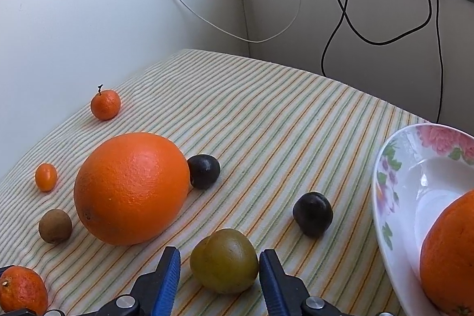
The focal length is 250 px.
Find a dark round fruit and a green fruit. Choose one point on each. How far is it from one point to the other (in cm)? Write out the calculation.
Dark round fruit: pixel (312, 211), depth ≈ 12.9 cm
Green fruit: pixel (223, 260), depth ≈ 10.9 cm
Difference in the image plane ≈ 5.4 cm
Depth difference = 12.9 - 10.9 = 2.0 cm
Distance = sqrt(difference in the image plane^2 + depth difference^2) = sqrt(5.4^2 + 2.0^2) = 5.8 cm
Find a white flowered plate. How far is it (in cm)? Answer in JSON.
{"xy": [428, 165], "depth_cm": 13.3}
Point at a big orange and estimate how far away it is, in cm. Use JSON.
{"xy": [130, 189], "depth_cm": 11.7}
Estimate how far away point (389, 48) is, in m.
0.288
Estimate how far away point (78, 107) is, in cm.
30.1
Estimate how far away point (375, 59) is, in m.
0.322
